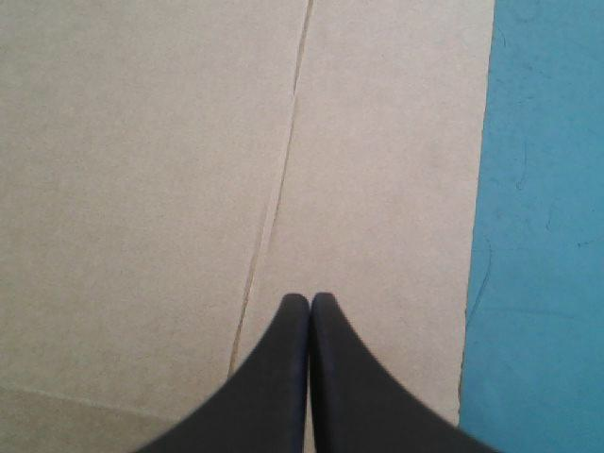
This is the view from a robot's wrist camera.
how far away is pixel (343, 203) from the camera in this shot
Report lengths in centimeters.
23.6cm
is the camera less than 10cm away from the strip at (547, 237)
No
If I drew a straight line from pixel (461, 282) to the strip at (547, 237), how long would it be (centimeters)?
4.7cm
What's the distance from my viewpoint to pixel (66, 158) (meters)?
0.255m
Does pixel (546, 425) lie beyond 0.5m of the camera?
No
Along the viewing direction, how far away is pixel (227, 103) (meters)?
0.257m
